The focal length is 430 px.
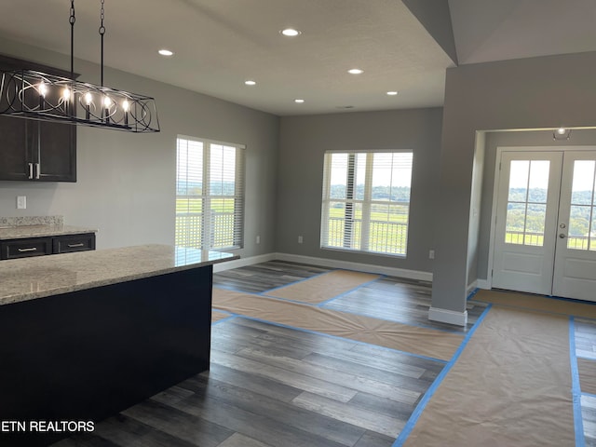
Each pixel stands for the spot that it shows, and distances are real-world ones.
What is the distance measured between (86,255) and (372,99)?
449cm

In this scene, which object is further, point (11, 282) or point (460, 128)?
point (460, 128)

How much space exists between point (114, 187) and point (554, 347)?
4878 mm

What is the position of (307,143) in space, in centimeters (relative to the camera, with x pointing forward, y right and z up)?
(768, 17, 142)

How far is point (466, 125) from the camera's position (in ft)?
14.4

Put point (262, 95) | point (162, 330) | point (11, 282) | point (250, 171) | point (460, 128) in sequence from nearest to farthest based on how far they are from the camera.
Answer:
point (11, 282)
point (162, 330)
point (460, 128)
point (262, 95)
point (250, 171)

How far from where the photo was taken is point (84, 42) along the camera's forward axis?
3955mm

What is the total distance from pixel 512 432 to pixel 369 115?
17.8ft

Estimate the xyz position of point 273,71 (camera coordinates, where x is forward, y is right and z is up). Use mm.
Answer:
(4668, -268, 1653)

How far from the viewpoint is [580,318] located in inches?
192

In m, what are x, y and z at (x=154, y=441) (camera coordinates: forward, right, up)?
(2.32, -0.78, -1.18)

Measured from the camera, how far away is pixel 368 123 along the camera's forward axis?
7082 millimetres

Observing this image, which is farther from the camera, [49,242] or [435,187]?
[435,187]

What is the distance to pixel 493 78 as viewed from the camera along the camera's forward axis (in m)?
4.21

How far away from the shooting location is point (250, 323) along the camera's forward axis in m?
4.35

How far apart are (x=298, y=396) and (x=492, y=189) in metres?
4.52

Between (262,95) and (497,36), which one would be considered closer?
(497,36)

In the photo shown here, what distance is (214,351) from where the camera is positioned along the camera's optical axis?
11.8 ft

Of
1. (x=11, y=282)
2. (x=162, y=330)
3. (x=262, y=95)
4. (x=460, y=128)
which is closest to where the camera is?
(x=11, y=282)

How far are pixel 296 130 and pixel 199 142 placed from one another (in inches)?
82.7

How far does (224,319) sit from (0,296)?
276 centimetres

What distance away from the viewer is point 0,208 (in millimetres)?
3938

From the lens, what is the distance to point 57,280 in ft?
6.95
